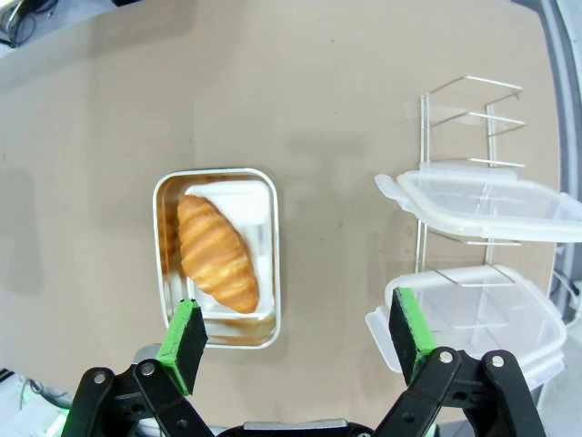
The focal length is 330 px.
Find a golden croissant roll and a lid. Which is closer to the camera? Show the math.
Golden croissant roll: pixel (216, 263), depth ≈ 32.9 cm
Lid: pixel (500, 311), depth ≈ 28.3 cm
Compare the depths: 28.3 < 32.9
Answer: lid
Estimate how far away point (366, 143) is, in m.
0.347
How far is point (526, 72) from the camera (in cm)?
31.7
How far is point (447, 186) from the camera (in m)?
0.280
